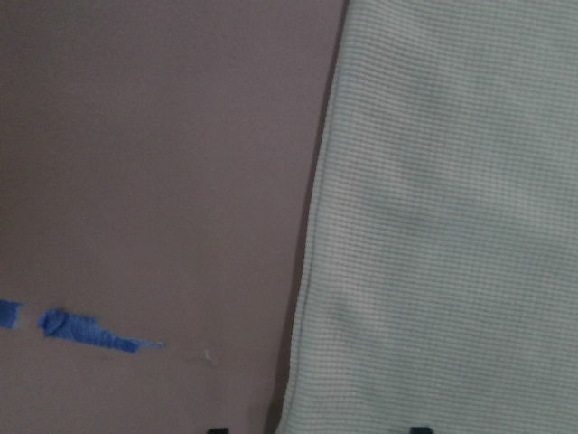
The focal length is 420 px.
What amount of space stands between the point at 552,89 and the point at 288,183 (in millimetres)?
103

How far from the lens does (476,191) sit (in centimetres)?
15.4

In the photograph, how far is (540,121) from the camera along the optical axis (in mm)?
154

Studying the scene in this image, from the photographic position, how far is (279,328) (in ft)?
0.512

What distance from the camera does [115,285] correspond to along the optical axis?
0.154 meters

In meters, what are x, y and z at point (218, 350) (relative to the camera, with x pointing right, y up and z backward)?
(-0.026, -0.048, -0.155)

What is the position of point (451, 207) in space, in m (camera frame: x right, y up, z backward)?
(0.059, 0.004, -0.154)

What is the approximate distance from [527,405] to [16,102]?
0.219m

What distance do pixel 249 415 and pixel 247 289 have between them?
47 millimetres

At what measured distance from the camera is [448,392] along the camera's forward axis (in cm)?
15.6

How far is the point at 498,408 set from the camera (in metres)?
0.156

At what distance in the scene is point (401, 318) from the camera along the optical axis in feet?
0.511

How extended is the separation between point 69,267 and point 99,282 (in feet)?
0.040

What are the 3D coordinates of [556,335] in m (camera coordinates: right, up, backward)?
(0.100, -0.044, -0.157)

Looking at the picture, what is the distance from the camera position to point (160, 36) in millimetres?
152

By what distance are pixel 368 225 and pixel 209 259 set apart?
60mm

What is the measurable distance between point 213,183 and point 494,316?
115 millimetres

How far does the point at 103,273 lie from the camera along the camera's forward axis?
154 mm
